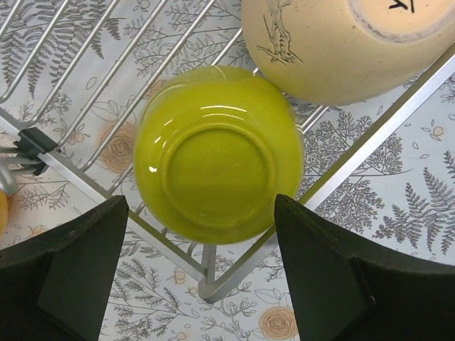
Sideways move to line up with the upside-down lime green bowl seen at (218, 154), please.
Right: 0.9cm
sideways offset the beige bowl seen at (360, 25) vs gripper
Right: 6.6cm
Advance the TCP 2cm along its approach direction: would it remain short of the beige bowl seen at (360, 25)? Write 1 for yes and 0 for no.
1
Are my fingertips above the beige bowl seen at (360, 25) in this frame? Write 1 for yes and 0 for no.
0
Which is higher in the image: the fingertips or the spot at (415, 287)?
The fingertips
